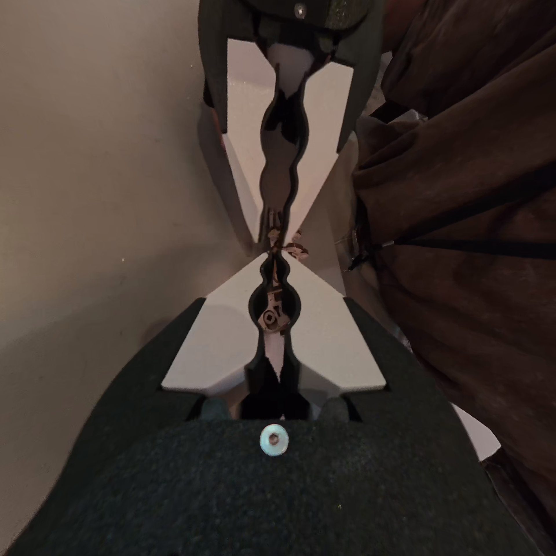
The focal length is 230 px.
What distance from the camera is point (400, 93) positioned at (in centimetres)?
35.6

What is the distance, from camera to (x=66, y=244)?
114 millimetres

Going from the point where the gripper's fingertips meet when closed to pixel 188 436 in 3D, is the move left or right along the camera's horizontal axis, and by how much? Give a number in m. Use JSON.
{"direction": "left", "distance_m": 0.019}

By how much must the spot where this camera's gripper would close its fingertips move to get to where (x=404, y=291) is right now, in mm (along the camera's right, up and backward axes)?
(190, -34, -200)

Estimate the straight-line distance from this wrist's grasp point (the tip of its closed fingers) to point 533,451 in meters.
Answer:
0.317

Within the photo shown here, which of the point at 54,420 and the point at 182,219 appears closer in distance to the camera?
the point at 54,420

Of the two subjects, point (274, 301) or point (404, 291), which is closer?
point (274, 301)

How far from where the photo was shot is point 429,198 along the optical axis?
28.8 cm

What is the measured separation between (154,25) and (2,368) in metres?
0.218

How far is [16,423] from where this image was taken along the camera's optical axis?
0.318 feet

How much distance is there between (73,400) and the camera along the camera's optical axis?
0.109 m

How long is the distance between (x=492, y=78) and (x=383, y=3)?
25.8 centimetres

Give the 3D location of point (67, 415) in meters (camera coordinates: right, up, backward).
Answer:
(-0.097, -0.064, -0.107)

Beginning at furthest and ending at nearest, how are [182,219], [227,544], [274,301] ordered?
1. [274,301]
2. [182,219]
3. [227,544]

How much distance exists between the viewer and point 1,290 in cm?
9.9

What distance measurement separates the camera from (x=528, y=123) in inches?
8.62

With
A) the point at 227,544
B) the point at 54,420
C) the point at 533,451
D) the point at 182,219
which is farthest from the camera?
the point at 533,451

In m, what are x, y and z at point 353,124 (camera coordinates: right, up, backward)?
(0.043, 0.087, -0.132)

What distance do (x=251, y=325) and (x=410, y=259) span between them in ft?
1.012

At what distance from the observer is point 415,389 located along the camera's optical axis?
64 mm

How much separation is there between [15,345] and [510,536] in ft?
0.539

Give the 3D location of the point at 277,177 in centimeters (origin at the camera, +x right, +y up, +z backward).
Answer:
(0.0, 9.3, -21.8)

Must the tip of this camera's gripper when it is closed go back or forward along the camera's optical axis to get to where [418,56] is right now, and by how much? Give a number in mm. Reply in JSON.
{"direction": "forward", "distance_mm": 164}

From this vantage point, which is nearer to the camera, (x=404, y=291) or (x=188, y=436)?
(x=188, y=436)

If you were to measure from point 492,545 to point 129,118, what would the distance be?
0.212 m

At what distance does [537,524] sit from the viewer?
0.781 ft

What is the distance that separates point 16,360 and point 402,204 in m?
0.379
